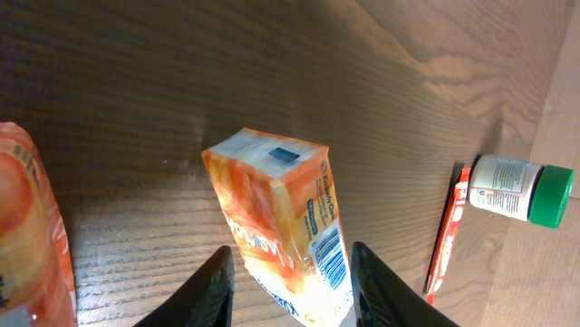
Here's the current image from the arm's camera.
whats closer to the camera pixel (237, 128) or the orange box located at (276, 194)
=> The orange box located at (276, 194).
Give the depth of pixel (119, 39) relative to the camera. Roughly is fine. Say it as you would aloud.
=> Ninety-four millimetres.
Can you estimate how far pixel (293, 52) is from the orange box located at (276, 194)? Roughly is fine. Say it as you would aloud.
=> Eighty-one millimetres.
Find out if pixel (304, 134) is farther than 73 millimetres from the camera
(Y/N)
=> Y.
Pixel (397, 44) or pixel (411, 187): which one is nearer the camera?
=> Pixel (397, 44).
